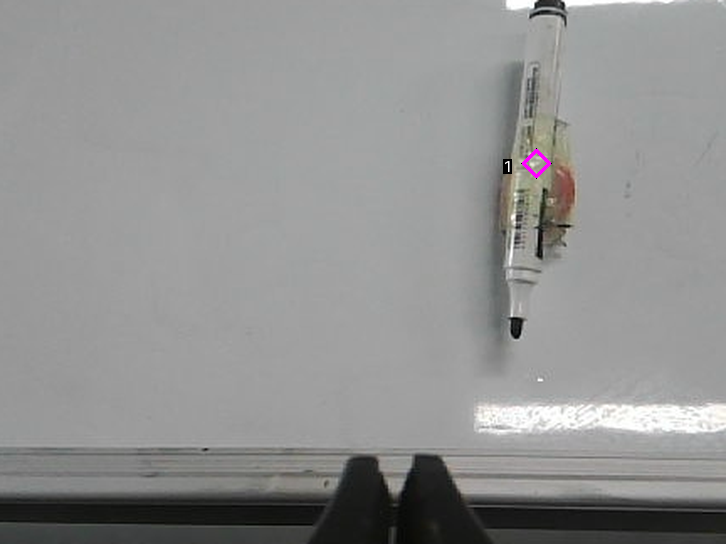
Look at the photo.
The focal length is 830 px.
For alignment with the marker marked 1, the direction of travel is right.
